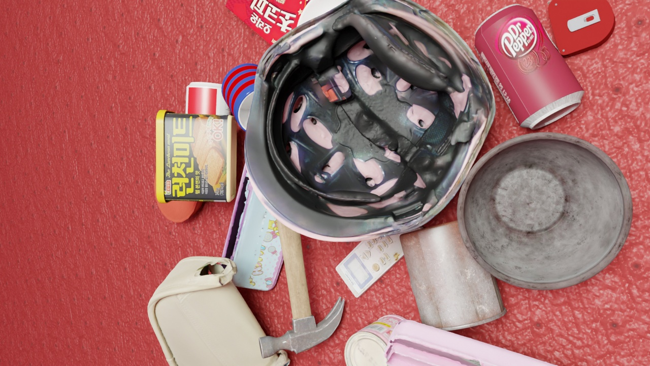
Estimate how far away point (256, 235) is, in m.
0.650
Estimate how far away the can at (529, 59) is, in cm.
46.2
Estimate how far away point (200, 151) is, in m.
0.639
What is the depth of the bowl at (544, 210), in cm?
45.0
